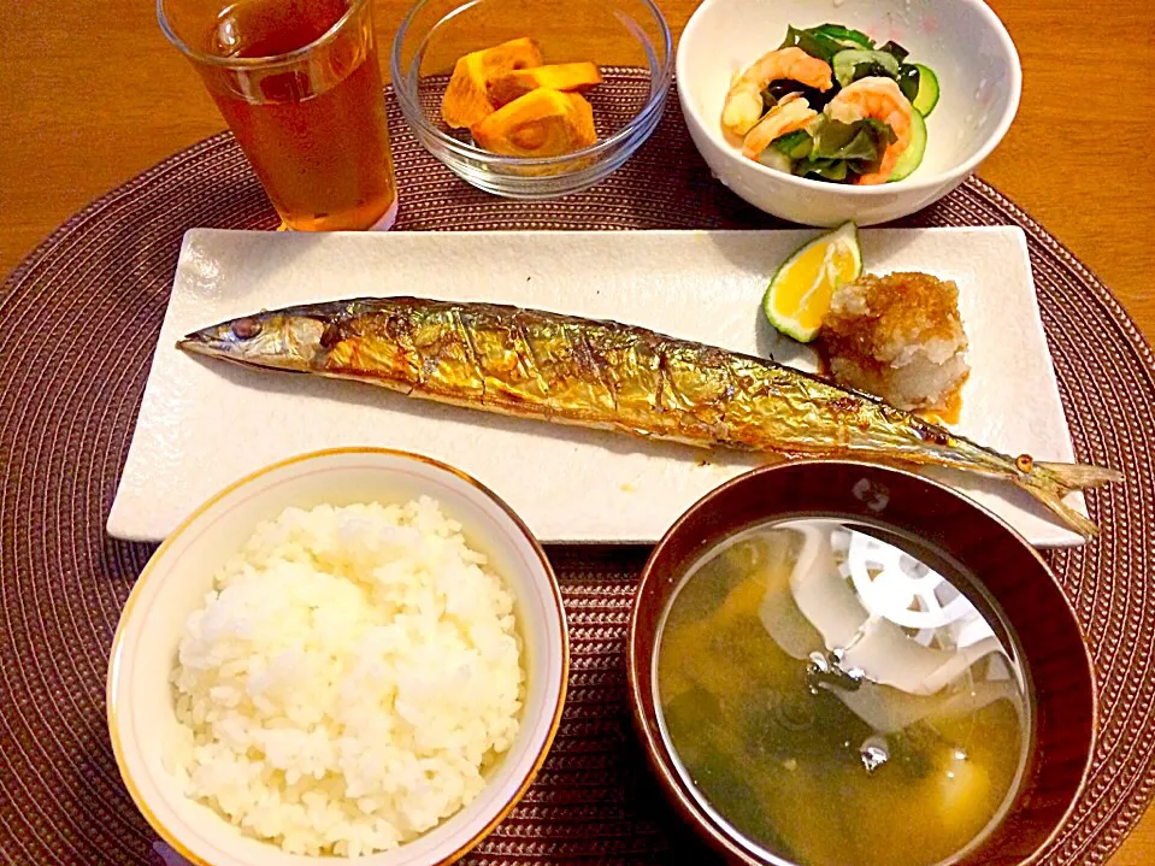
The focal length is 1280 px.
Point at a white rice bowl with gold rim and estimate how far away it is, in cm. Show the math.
Location: (347, 679)
Edge pixels: (234, 822), (460, 532)
Size in the image = √((460 - 234)² + (822 - 532)²) = 368 px
Actual size ≈ 9.2 cm
Depth = focal length × actual size / size in the image = 1280 × 9.2 / 368 = 32.0 cm
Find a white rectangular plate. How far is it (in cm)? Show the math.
Location: (557, 278)
Edge pixels: (152, 380), (1041, 351)
Size in the image = √((1041 - 152)² + (380 - 351)²) = 889 px
Actual size ≈ 28.8 cm
Depth = focal length × actual size / size in the image = 1280 × 28.8 / 889 = 41.5 cm
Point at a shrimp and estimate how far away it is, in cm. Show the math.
Location: (878, 109)
Edge pixels: (860, 78), (894, 169)
Size in the image = √((894 - 860)² + (169 - 78)²) = 97 px
Actual size ≈ 3.3 cm
Depth = focal length × actual size / size in the image = 1280 × 3.3 / 97 = 43.5 cm
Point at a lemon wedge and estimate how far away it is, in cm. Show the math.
Location: (812, 282)
Edge pixels: (777, 328), (855, 225)
Size in the image = √((855 - 777)² + (328 - 225)²) = 129 px
Actual size ≈ 4.3 cm
Depth = focal length × actual size / size in the image = 1280 × 4.3 / 129 = 42.7 cm
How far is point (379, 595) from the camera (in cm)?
33.9
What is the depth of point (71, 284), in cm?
44.2
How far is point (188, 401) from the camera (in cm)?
41.0
